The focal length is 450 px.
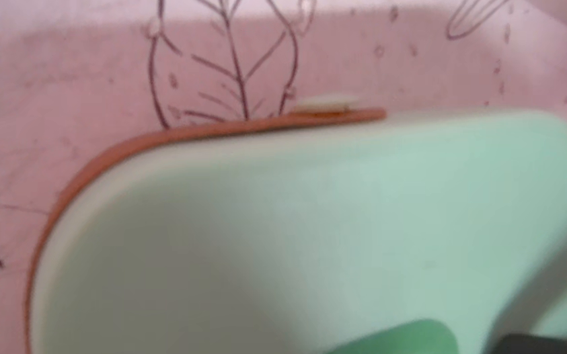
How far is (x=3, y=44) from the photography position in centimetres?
7.3

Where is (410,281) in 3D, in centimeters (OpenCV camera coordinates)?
(2.1, 1.7, 7.7)

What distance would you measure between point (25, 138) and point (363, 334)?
65 millimetres

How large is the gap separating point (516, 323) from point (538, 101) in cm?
5.6

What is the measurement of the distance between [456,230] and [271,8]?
0.166 feet

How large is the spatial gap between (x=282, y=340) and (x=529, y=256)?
52mm

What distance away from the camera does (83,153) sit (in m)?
0.079

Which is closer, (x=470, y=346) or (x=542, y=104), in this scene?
(x=470, y=346)

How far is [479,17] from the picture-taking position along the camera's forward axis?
0.110m

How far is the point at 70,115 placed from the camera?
78mm

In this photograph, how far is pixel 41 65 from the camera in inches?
2.96

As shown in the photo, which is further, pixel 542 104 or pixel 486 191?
pixel 542 104

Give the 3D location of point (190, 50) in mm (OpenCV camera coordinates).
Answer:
(-17, -21, 85)

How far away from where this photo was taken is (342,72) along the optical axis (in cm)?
9.8

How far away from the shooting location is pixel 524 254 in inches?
3.47

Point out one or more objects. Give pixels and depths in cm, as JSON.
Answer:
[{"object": "closed case", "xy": [292, 293], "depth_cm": 6.8}]

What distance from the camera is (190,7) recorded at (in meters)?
0.084
